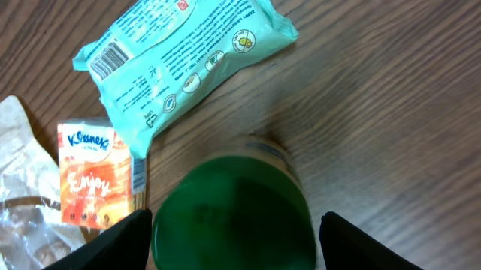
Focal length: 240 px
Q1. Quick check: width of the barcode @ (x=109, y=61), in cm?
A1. Somewhere near 1.4 cm.

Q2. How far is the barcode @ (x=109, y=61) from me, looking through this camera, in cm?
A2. 14.9 cm or so.

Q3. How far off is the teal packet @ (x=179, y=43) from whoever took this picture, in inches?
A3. 5.6 in.

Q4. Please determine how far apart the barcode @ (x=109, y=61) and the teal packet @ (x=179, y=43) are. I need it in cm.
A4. Somewhere around 4.6 cm.

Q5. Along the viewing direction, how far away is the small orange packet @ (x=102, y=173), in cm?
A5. The depth is 16.2 cm.

